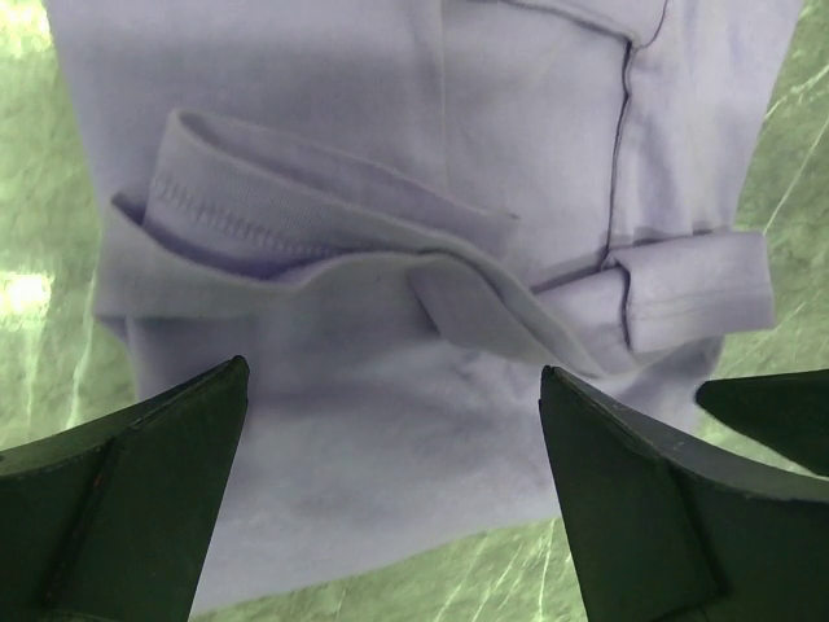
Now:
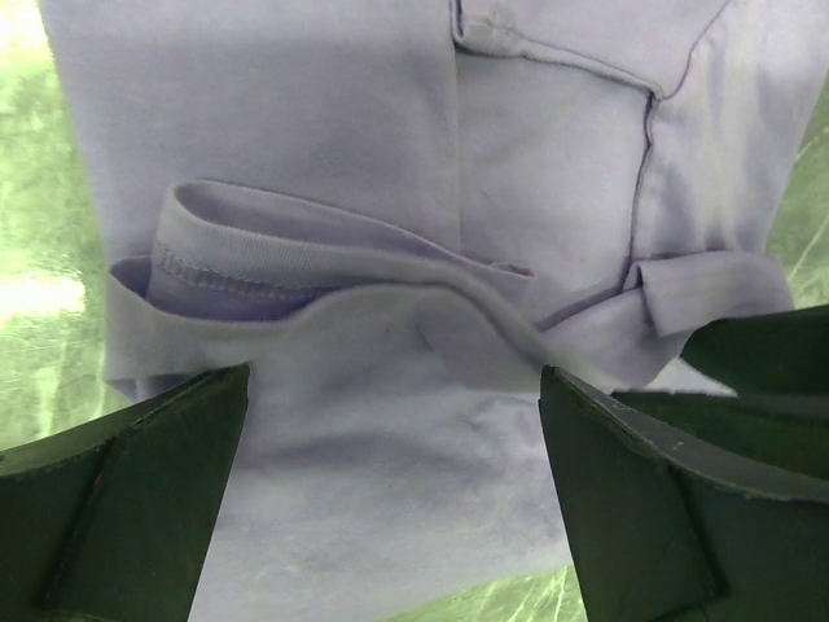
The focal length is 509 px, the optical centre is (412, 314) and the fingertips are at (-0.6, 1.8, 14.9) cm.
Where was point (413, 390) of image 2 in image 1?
[404, 338]
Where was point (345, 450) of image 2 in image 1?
[338, 396]
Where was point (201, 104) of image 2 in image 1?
[189, 30]
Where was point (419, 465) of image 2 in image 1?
[410, 413]
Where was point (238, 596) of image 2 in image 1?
[231, 541]
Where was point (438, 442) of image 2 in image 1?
[429, 390]
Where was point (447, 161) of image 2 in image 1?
[433, 104]
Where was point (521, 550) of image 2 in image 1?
[510, 499]
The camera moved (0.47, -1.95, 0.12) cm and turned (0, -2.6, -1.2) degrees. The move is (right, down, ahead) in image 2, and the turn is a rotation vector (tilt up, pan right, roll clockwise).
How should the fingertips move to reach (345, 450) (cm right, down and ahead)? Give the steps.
Match in image 1: (338, 396)
Lens distortion: small
With the camera's turn undone = (338, 396) rotated by (0, 2.6, 1.2) degrees = (360, 394)
Parallax in y = 394 − 450 = -56 px
Pixels from centre = 394 − 314 = 80 px
Depth = (focal length × move down − pixels from centre × move ahead) / parallax = (509 × (-1.95) − 80 × 0.12) / (-56) = (-992.55 − 9.6) / (-56) = -1002.15 / (-56) = 17.9 cm
Right of the camera = (x − centre x) × depth / focal length = (345 − 412) × 17.9 / 509 = -2.4 cm
Down from the camera = (y − centre y) × depth / focal length = (450 − 314) × 17.9 / 509 = 4.8 cm
Offset = (right, down, depth) − fingertips = (-2.4, 4.8, 17.9) − (-0.6, 1.8, 14.9) = (-1.8, 3.0, 3.0) cm
Would closing now pinch that exact spot? no
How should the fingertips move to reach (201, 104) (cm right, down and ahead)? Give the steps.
Match in image 1: (189, 30)
Lens distortion: small
With the camera's turn undone = (189, 30) rotated by (0, 2.6, 1.2) degrees = (222, 31)
Parallax in y = 31 − 104 = -73 px
Pixels from centre = 31 − 314 = -283 px
Depth = (focal length × move down − pixels from centre × move ahead) / parallax = (509 × (-1.95) − (-283) × 0.12) / (-73) = (-992.55 − (-33.96)) / (-73) = -958.59 / (-73) = 13.1 cm
Right of the camera = (x − centre x) × depth / focal length = (201 − 412) × 13.1 / 509 = -5.4 cm
Down from the camera = (y − centre y) × depth / focal length = (104 − 314) × 13.1 / 509 = -5.4 cm
Offset = (right, down, depth) − fingertips = (-5.4, -5.4, 13.1) − (-0.6, 1.8, 14.9) = (-4.8, -7.2, -1.8) cm
Would closing now pinch that exact spot? no
